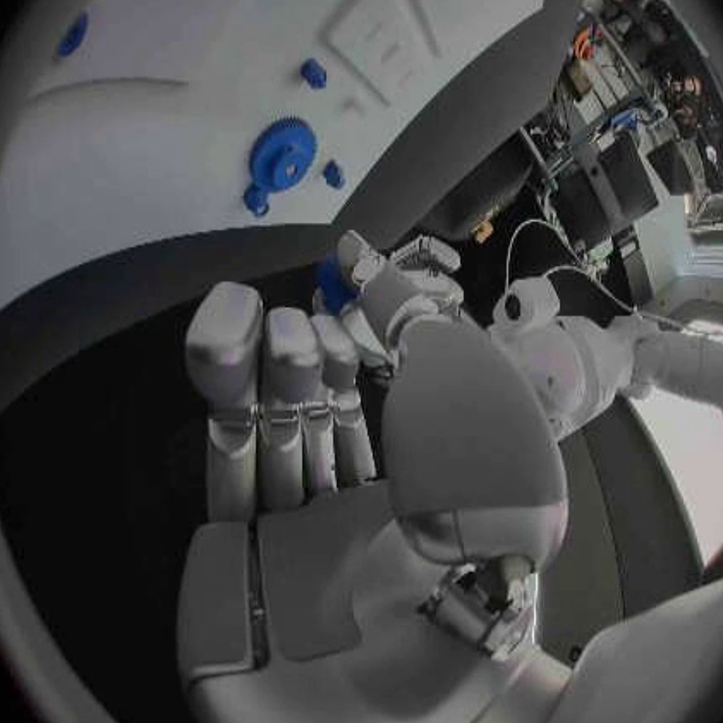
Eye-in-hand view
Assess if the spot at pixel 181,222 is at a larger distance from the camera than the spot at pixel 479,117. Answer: nope
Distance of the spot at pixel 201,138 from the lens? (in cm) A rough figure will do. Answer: 10
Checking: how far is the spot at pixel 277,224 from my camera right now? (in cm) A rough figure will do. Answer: 24
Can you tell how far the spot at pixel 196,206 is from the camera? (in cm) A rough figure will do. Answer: 15
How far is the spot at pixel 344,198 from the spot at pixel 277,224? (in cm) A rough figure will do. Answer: 10
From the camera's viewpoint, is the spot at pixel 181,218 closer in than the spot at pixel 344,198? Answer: yep
